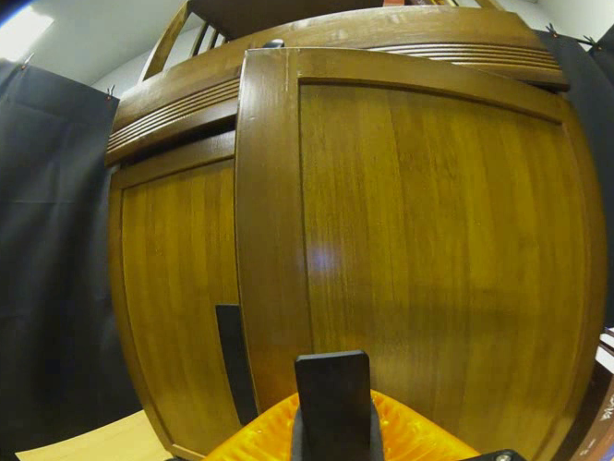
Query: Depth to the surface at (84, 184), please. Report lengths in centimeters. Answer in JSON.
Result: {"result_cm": 96.0}
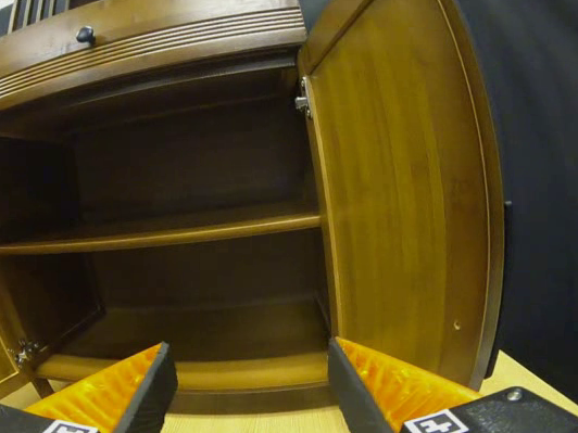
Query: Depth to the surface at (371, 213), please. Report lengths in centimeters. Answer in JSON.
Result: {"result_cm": 27.7}
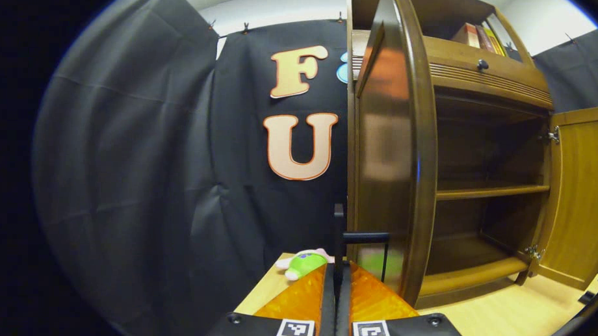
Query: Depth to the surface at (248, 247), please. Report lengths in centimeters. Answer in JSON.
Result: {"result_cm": 100.7}
